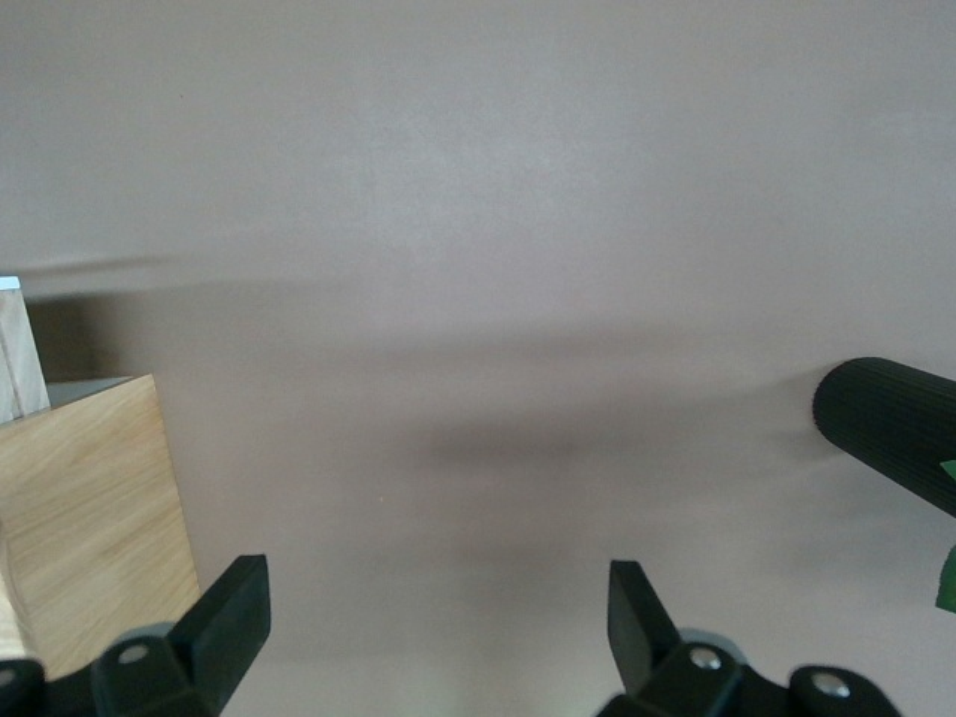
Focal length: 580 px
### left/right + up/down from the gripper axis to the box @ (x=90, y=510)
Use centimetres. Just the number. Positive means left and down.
(30.5, 9.7)

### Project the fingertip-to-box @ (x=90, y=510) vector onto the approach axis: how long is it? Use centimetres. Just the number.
29.6

